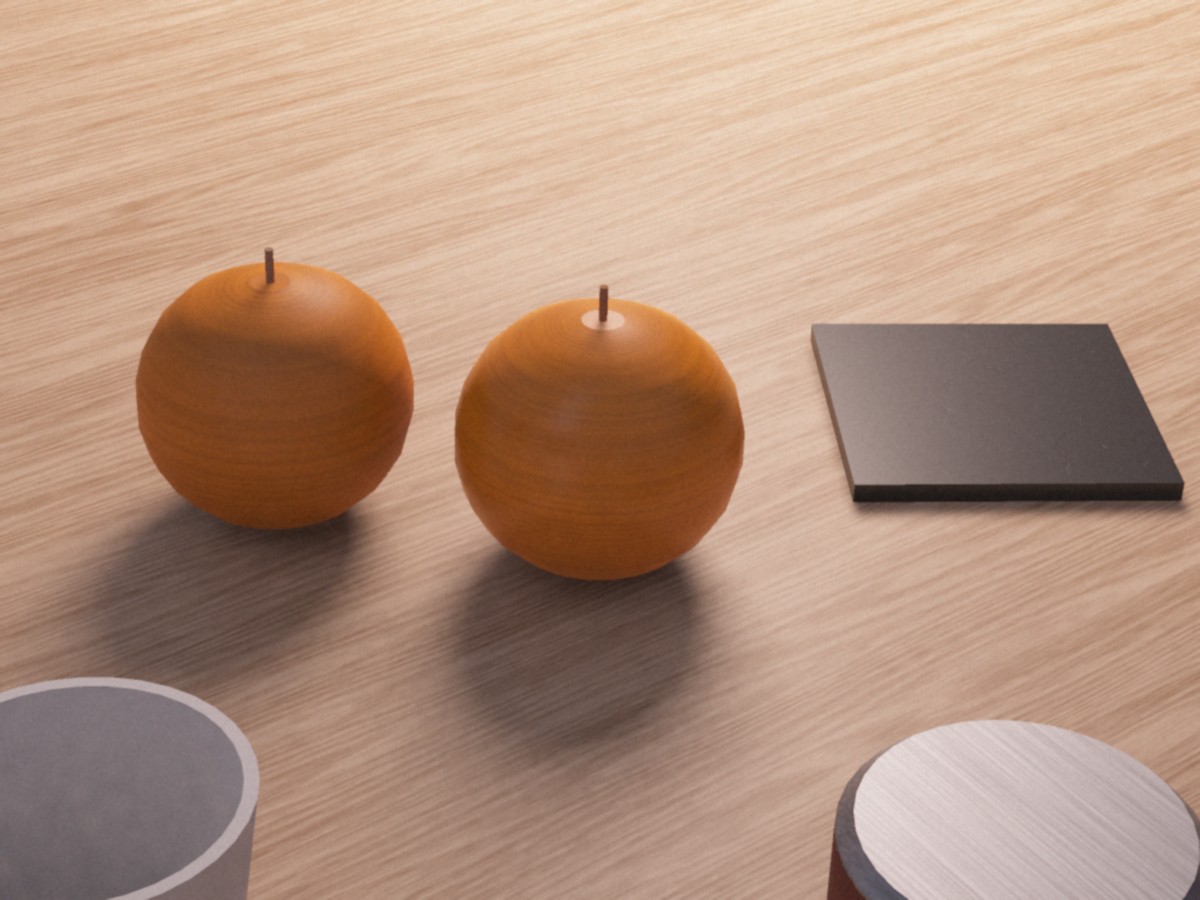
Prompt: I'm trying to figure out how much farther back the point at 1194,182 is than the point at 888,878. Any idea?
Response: 39.4 cm

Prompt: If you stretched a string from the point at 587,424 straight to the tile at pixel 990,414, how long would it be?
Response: 17.2 cm

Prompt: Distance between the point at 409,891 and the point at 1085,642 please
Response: 20.8 cm

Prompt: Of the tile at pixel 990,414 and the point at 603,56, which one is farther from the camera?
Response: the point at 603,56

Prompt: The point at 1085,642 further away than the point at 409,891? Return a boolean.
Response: true

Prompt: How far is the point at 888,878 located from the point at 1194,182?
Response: 46.9 cm

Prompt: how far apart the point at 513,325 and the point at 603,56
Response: 36.7 cm

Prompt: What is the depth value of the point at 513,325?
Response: 67.0 cm

